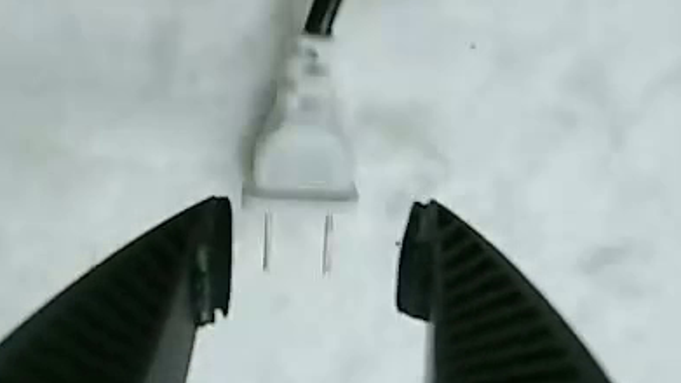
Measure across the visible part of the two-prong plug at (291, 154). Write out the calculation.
True size ≈ 1.9 cm
Edge pixels: (253, 154), (350, 154)
Size in the image = 350 − 253 = 97 px
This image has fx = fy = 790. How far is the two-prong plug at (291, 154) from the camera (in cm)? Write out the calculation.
Distance from the camera = focal length × true size / size in the image = 790 × 1.9 / 97 = 15.5 cm
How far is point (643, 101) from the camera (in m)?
0.161
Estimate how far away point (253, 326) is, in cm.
18.0
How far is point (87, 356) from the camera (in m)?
0.096
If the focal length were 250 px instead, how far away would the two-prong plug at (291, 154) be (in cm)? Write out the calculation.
Distance from the camera = focal length × true size / size in the image = 250 × 1.9 / 97 = 4.9 cm
